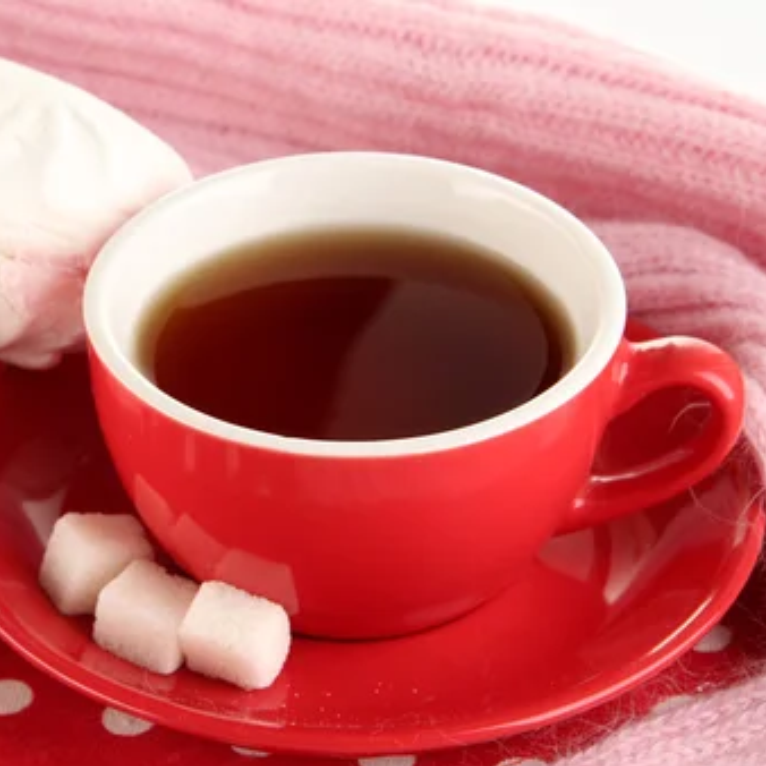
At full length, the white sugar cube located at column 89, row 558 measures close to 20 mm.
The red cup measures 82 mm across.
The red cup appears at a camera distance of 414 mm.
The white sugar cube located at column 89, row 558 is roughly 14 mm across.
In the real world, the longest dimension of the cup rim located at column 352, row 447 is about 90 mm.
Measured from the camera, the red saucer is 435 mm away.
